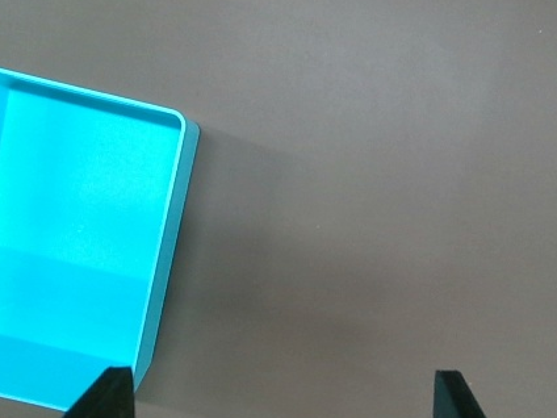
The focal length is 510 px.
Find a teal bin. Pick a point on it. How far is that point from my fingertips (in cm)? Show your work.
Where the fingertips would meet: pixel (286, 381), depth ≈ 16.4 cm
Teal bin: pixel (49, 199), depth ≈ 59.1 cm
Forward = object depth - fingertip depth = 59.1 - 16.4 = 42.7 cm
Right of the fingertips ≈ -30.3 cm
Down from the fingertips ≈ -5.0 cm
Total distance = √(forward² + right² + down²) = √(42.7² + (-30.3)² + (-5.0)²) = 52.6 cm
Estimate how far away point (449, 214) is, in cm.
59.6
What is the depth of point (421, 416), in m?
0.621
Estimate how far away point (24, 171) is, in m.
0.587
